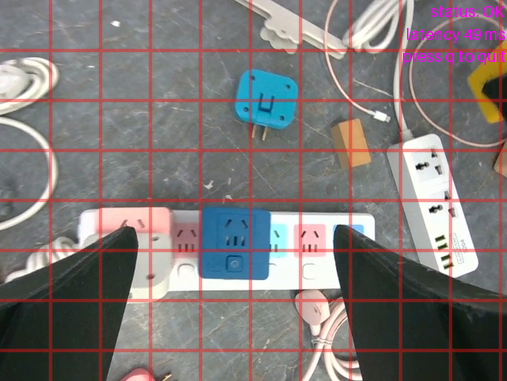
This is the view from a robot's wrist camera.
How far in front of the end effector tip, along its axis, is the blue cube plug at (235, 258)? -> 5.6 centimetres
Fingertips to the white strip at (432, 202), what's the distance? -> 30.9 centimetres
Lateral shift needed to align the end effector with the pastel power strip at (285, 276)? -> Right: 5.0 centimetres
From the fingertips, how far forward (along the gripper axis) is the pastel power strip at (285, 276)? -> 7.4 centimetres
